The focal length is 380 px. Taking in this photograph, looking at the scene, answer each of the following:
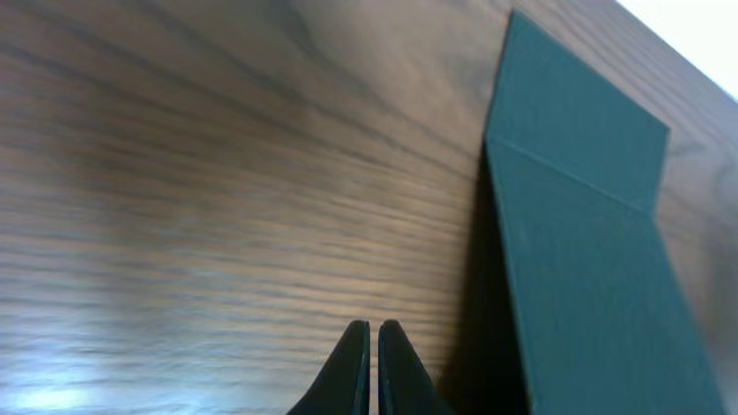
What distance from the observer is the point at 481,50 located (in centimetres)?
20.5

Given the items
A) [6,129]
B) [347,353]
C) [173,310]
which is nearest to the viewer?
[347,353]

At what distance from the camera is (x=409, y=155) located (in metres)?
0.184

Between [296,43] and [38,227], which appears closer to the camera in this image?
[38,227]

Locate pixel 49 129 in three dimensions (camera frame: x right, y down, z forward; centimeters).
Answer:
(-10.0, -2.4, 11.5)

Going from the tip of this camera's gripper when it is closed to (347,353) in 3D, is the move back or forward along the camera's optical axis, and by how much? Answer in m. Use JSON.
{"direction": "back", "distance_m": 0.021}

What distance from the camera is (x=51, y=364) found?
11.8cm

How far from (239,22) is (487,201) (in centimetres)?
15.2

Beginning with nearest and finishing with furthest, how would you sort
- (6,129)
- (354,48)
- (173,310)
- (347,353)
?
(347,353)
(6,129)
(173,310)
(354,48)

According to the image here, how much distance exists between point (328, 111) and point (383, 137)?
0.097ft

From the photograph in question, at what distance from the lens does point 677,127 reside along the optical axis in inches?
12.96

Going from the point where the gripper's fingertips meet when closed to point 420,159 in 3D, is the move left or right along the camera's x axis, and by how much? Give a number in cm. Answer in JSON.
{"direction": "right", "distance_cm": 2.5}

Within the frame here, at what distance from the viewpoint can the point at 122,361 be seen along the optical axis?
128 mm

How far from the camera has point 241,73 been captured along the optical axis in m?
0.143

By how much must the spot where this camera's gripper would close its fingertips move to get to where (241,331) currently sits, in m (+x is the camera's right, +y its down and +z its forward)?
(-0.051, 0.015, 0.053)

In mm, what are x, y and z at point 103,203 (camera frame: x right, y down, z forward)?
(-89, -1, 123)

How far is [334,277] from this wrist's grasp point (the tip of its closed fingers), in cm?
7.4

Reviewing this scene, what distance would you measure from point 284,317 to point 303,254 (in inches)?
1.08

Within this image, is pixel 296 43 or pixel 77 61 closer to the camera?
pixel 77 61

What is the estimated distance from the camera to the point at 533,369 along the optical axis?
154 mm

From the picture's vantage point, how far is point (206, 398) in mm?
143

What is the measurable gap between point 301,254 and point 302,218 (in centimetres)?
1.5

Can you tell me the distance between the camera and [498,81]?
0.212 metres

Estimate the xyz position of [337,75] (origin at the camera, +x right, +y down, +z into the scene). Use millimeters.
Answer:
(-15, -58, 163)

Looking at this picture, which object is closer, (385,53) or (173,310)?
(173,310)

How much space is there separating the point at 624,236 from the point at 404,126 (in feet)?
0.632

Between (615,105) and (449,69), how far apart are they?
162 mm
